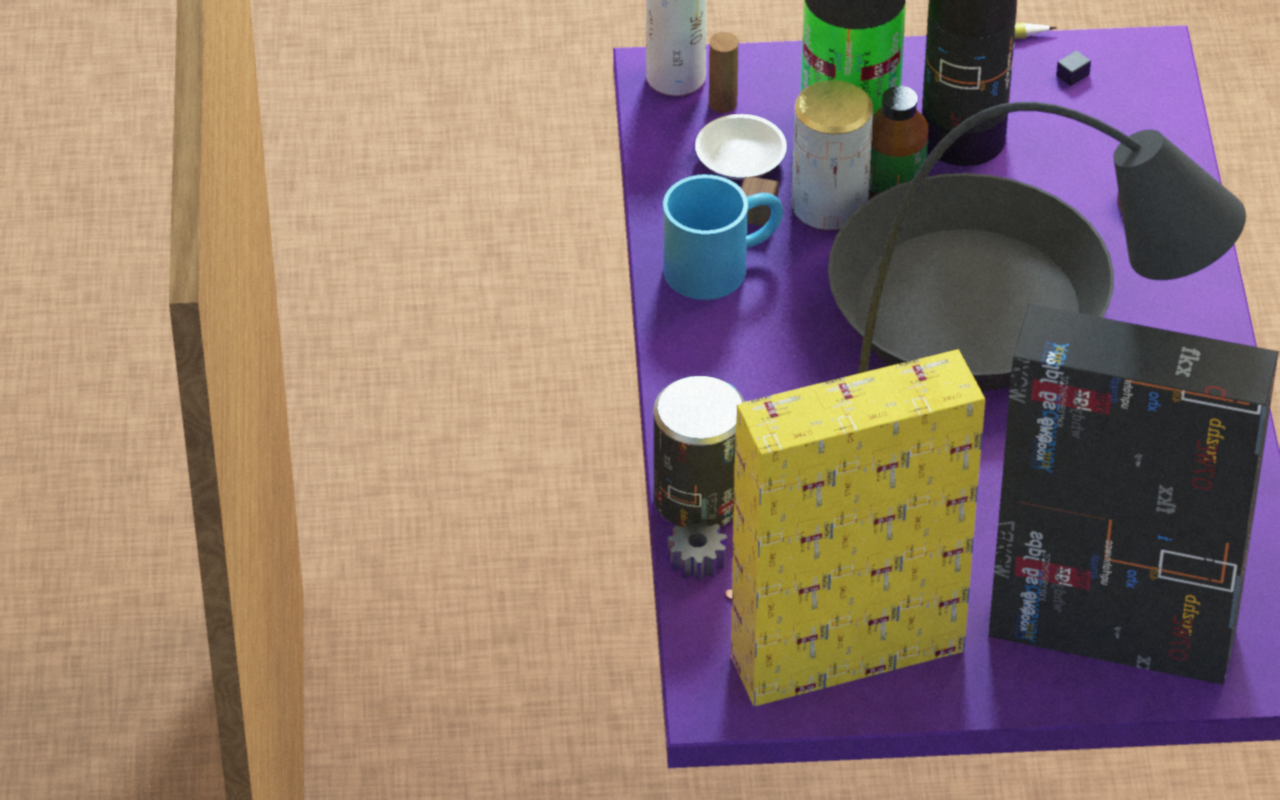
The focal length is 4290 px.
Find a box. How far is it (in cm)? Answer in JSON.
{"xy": [854, 526], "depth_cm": 322.0}
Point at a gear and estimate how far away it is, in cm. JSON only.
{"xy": [697, 549], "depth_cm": 341.8}
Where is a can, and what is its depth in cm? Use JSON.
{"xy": [831, 153], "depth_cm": 362.9}
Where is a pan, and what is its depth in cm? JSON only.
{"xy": [967, 269], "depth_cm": 366.2}
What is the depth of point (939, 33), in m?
3.661
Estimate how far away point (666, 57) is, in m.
3.782
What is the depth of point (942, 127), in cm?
373.1
